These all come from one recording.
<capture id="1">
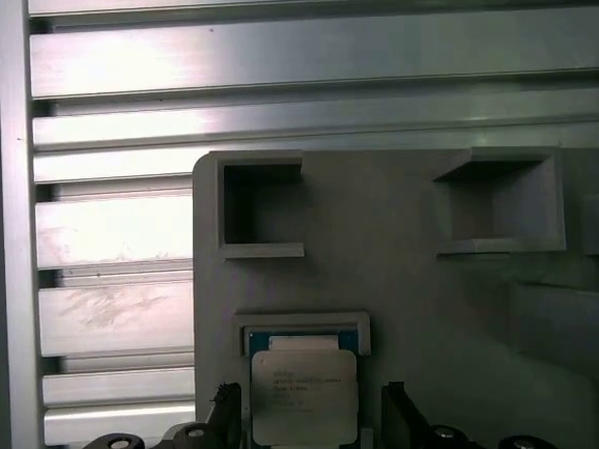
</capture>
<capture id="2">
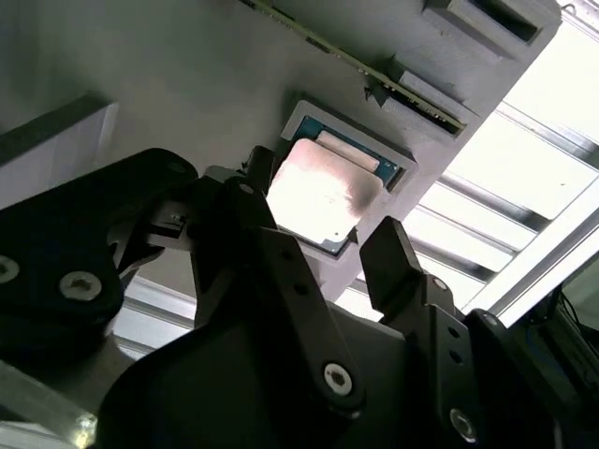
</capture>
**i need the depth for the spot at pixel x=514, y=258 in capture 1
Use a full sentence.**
From the look of it, the spot at pixel x=514, y=258 in capture 1 is 18.6 cm from the camera.

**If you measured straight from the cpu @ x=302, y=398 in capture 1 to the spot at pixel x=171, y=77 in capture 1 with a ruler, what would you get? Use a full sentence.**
distance from the cpu @ x=302, y=398 in capture 1 to the spot at pixel x=171, y=77 in capture 1 is roughly 15.5 cm

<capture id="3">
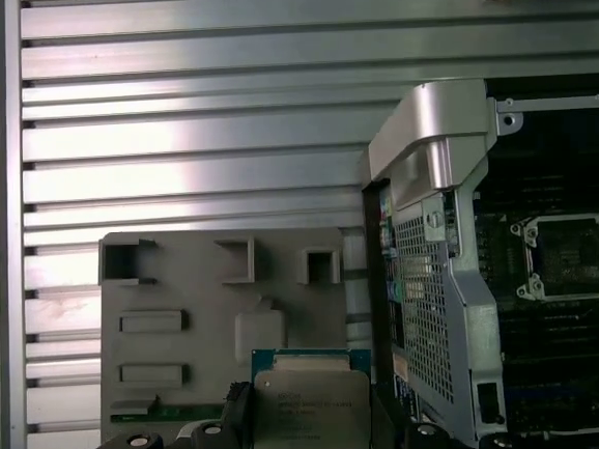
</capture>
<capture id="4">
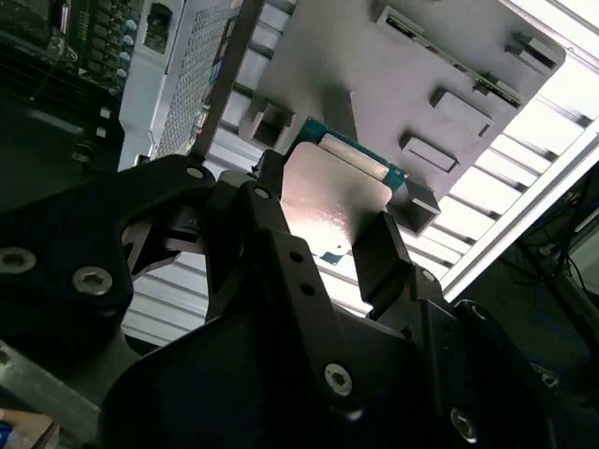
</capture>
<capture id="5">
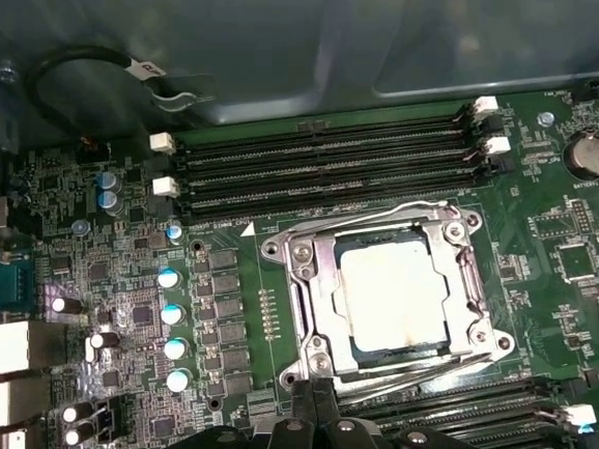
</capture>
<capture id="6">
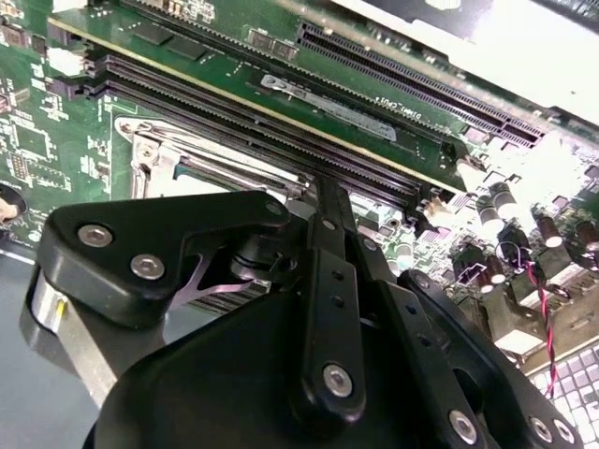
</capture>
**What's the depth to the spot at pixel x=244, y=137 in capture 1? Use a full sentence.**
The spot at pixel x=244, y=137 in capture 1 is at a depth of 19.3 cm.

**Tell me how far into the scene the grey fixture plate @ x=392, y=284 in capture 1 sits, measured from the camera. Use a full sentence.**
The grey fixture plate @ x=392, y=284 in capture 1 appears at a camera distance of 18.3 cm.

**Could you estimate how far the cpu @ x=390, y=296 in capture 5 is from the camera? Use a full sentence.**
The camera is separated from the cpu @ x=390, y=296 in capture 5 by 17.5 cm.

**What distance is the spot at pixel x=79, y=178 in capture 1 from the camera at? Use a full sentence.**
The camera's distance to the spot at pixel x=79, y=178 in capture 1 comes out to 18.8 cm.

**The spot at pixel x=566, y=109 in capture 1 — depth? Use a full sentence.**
The depth of the spot at pixel x=566, y=109 in capture 1 is 20.0 cm.

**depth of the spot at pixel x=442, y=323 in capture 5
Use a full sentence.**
Seen from the camera, the spot at pixel x=442, y=323 in capture 5 lies at a depth of 17.5 cm.

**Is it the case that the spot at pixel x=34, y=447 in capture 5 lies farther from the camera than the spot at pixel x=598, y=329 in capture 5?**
no

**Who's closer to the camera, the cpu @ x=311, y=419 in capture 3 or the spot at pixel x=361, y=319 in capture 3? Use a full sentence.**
Comparing how far the cpu @ x=311, y=419 in capture 3 and the spot at pixel x=361, y=319 in capture 3 are from the camera, the nearer is the cpu @ x=311, y=419 in capture 3.

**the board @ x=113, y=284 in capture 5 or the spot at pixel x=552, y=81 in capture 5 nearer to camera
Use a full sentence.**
Measured from the camera, the closer of the board @ x=113, y=284 in capture 5 and the spot at pixel x=552, y=81 in capture 5 is the board @ x=113, y=284 in capture 5.

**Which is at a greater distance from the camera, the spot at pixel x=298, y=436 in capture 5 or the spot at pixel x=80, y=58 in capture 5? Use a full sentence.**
Depth comparison of the spot at pixel x=298, y=436 in capture 5 and the spot at pixel x=80, y=58 in capture 5: the farther is the spot at pixel x=80, y=58 in capture 5.

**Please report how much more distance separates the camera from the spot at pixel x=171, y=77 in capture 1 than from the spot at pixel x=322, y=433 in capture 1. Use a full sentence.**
The additional distance from the camera to the spot at pixel x=171, y=77 in capture 1, beyond the spot at pixel x=322, y=433 in capture 1, is 2.9 cm.

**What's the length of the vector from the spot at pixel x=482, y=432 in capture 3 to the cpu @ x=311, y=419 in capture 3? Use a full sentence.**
The 3D distance between the spot at pixel x=482, y=432 in capture 3 and the cpu @ x=311, y=419 in capture 3 comes to 10.8 cm.

